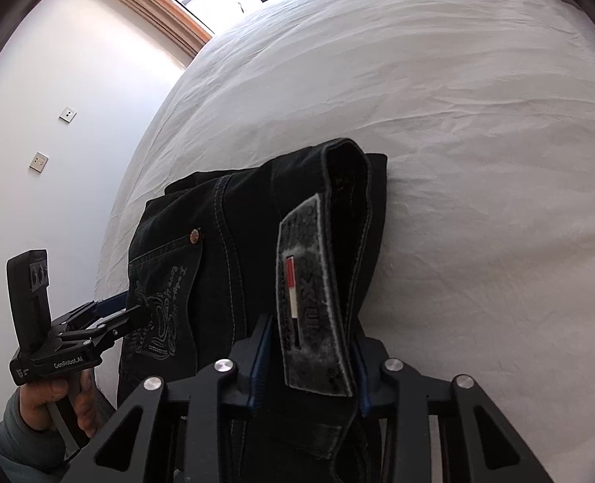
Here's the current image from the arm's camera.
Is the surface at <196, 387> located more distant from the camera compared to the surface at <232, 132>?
No

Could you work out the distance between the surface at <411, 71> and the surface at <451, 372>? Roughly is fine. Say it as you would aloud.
Twenty-six centimetres

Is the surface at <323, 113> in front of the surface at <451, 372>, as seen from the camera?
No

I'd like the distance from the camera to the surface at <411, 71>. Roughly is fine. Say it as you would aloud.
Nineteen centimetres

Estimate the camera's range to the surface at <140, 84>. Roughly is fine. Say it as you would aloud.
One hundred twenty centimetres

